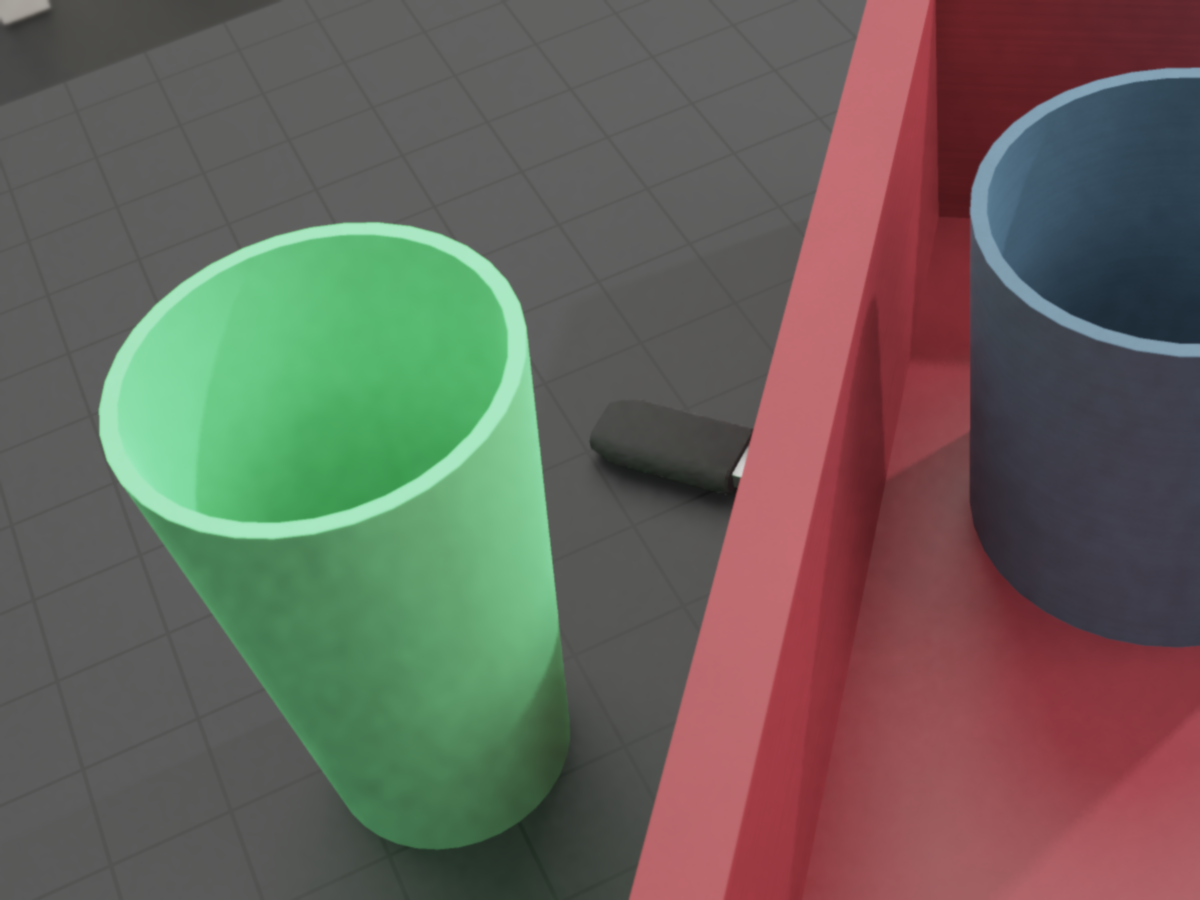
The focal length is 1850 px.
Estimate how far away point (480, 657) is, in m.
0.33
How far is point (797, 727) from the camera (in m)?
0.33
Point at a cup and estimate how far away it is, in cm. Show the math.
Pixel: (398, 581)
Opposite edges: (229, 637), (536, 422)
Apparent span = √((536 - 229)² + (637 - 422)²) = 375 px
Real span ≈ 6.6 cm
Depth = focal length · real span / apparent span = 1850 · 6.6 / 375 = 32.6 cm
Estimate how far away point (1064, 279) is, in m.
0.40
